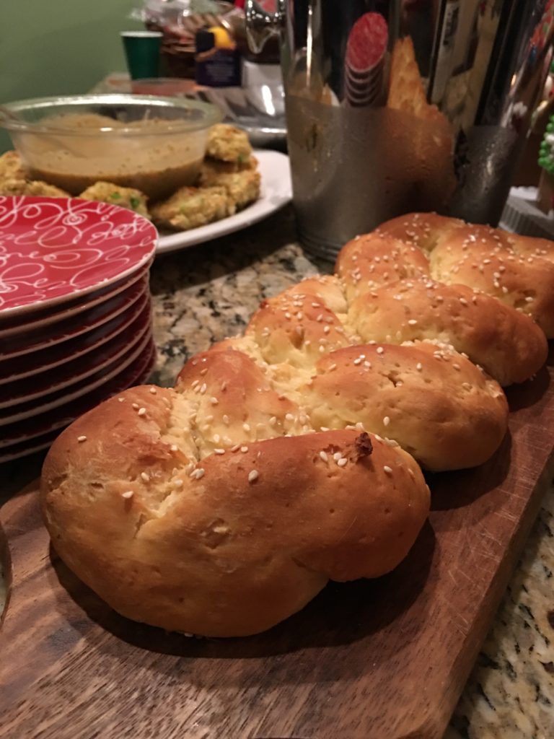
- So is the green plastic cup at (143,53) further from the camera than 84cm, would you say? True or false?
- True
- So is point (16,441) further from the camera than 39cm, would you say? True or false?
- True
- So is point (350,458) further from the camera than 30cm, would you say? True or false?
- True
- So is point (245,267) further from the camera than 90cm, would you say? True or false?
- True
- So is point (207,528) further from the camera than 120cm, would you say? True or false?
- False
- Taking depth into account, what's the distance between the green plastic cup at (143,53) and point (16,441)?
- About 116.9cm apart.
